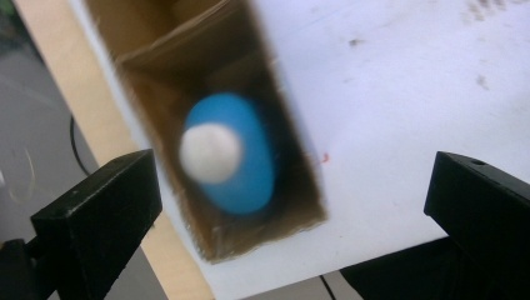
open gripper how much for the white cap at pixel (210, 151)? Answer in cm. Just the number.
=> 3
